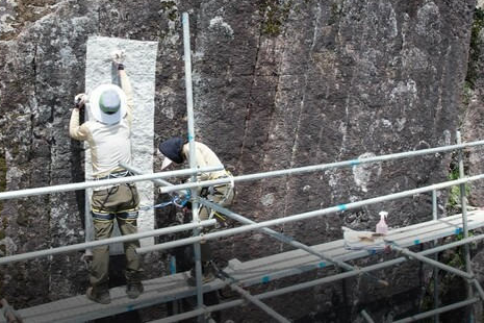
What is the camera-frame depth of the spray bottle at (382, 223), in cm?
596.9
